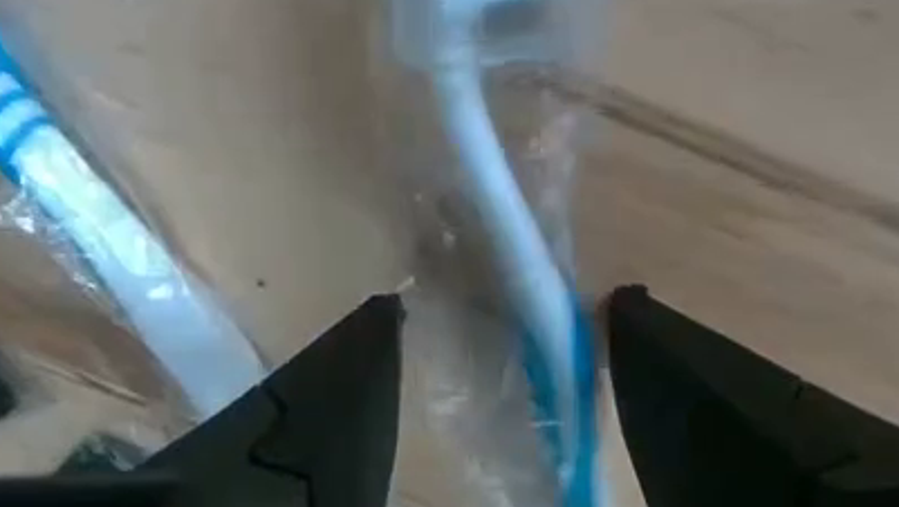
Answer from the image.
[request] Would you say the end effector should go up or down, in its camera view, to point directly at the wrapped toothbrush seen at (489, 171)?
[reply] up
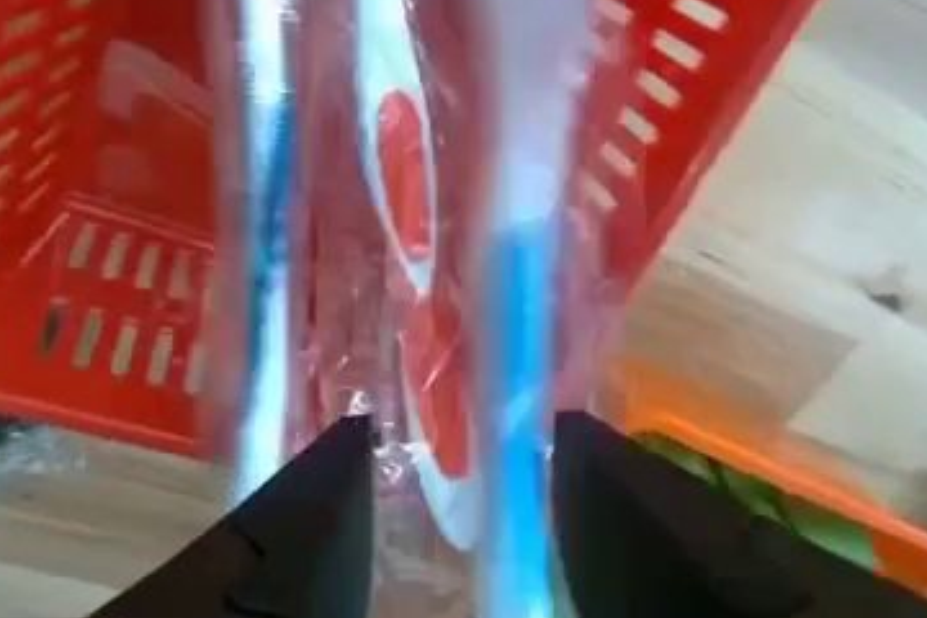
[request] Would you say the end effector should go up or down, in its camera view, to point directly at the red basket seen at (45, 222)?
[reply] up
